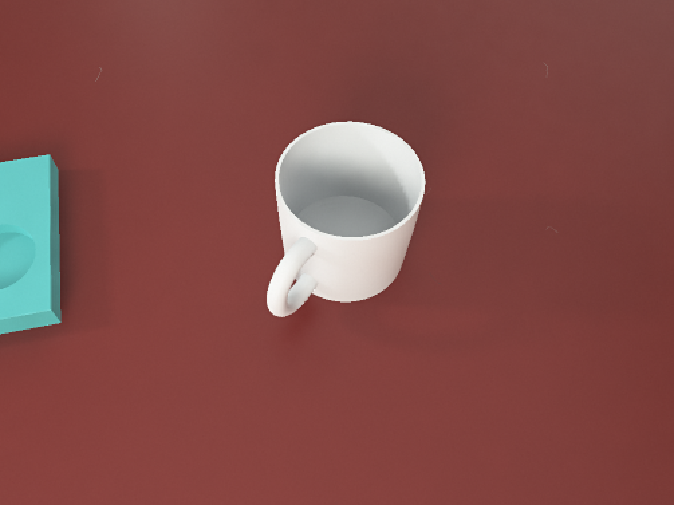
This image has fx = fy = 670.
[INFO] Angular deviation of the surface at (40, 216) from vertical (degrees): 90 degrees
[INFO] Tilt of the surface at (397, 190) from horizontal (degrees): 88 degrees
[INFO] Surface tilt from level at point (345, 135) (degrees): 89 degrees
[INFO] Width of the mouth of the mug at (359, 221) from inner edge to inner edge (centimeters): 6.9 centimetres
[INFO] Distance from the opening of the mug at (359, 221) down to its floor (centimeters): 5.9 centimetres
